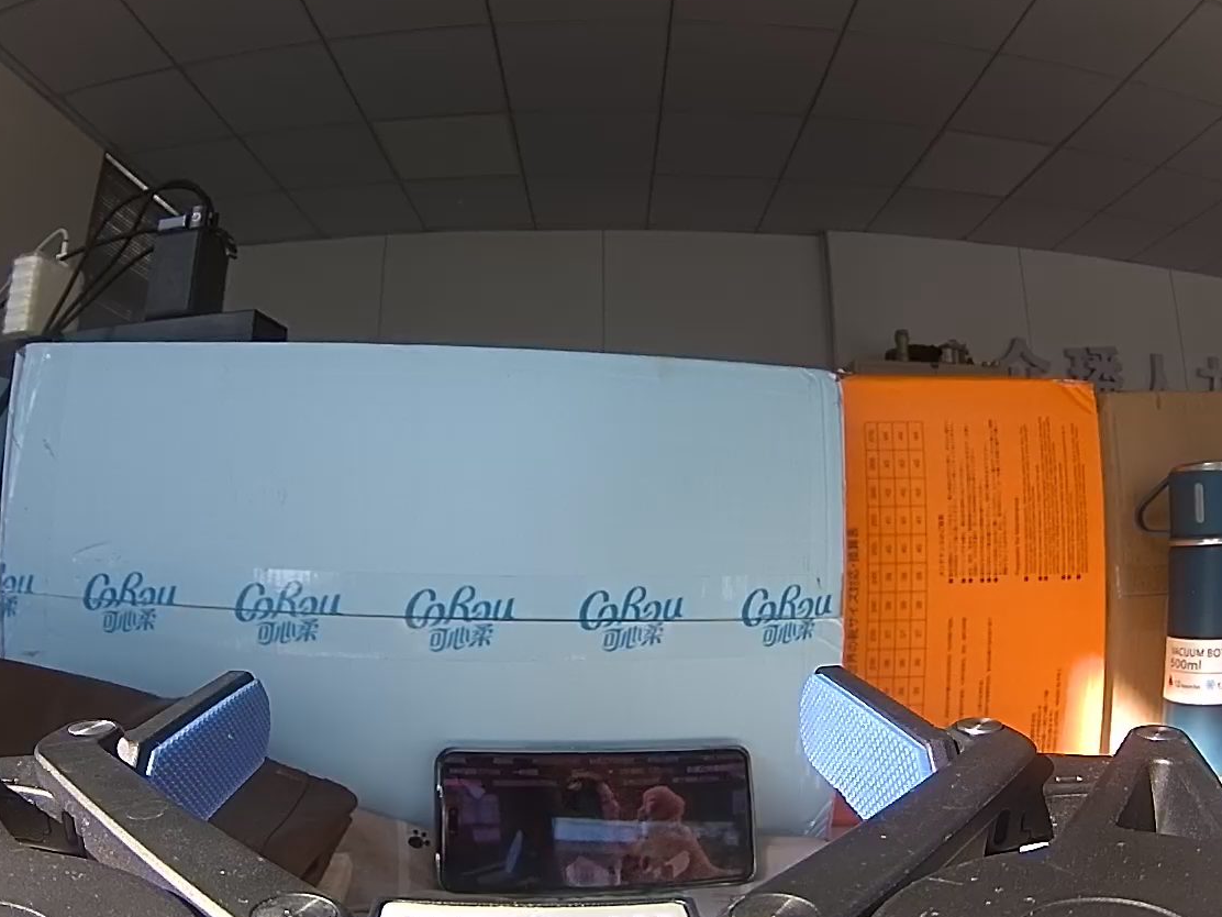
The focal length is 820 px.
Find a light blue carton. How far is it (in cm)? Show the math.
Position in the image: (439, 545)
Endpoints: (415, 821), (426, 348)
Size in the image = √((426 - 415)² + (821 - 348)²) = 473 px
Real size ≈ 24.0 cm
Distance = focal length × real size / size in the image = 820 × 24.0 / 473 = 41.6 cm
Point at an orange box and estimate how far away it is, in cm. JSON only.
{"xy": [970, 481], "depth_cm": 46.4}
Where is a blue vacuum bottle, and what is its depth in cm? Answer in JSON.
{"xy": [1214, 516], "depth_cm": 35.7}
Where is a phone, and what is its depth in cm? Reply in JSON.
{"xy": [653, 818], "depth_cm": 37.8}
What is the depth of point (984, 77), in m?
2.460
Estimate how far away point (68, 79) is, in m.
2.548
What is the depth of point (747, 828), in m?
0.381
